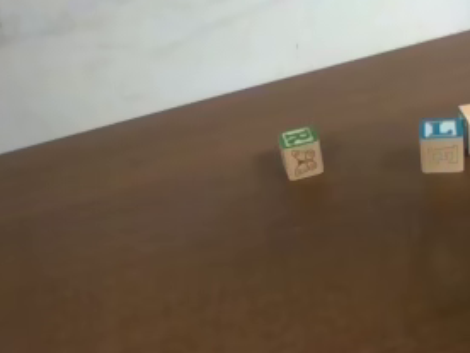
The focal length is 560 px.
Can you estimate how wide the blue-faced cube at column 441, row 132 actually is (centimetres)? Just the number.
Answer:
3.0
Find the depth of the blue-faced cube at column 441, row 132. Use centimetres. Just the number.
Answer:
41.1
